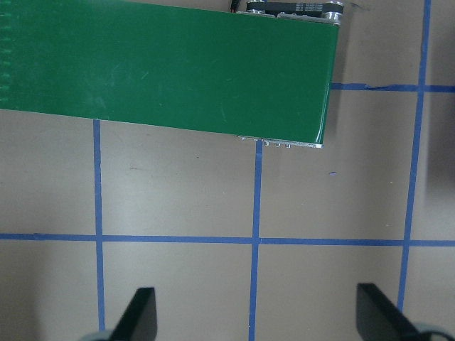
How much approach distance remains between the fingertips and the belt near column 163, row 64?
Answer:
About 27 centimetres
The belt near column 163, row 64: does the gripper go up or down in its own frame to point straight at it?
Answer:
Up
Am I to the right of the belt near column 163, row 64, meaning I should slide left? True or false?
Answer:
True
